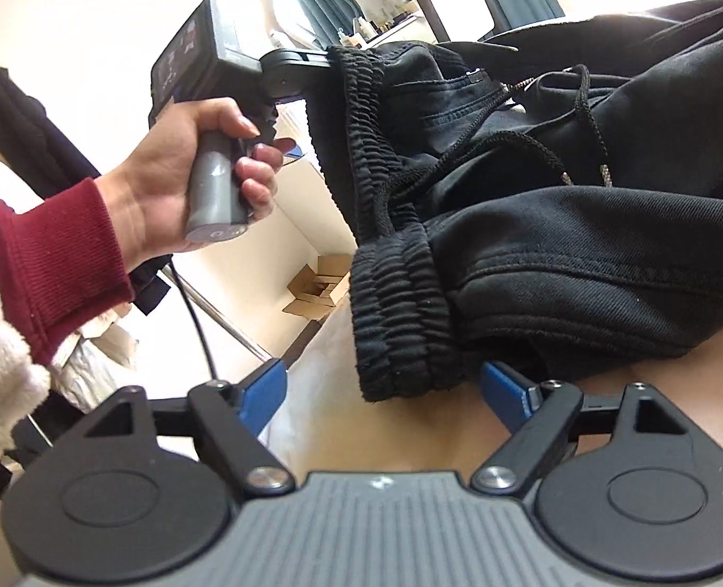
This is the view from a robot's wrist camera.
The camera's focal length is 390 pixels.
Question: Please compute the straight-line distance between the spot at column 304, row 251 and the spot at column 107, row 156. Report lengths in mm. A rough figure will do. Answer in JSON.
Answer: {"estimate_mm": 905}

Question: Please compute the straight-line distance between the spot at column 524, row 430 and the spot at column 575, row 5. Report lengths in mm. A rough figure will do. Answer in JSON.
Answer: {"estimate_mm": 1906}

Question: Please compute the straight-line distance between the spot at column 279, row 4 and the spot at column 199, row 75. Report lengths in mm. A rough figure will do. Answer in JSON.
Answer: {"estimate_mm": 1541}

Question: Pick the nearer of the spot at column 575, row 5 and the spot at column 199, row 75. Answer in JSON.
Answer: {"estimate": "spot at column 199, row 75"}

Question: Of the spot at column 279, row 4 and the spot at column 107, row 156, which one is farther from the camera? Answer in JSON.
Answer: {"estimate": "spot at column 279, row 4"}

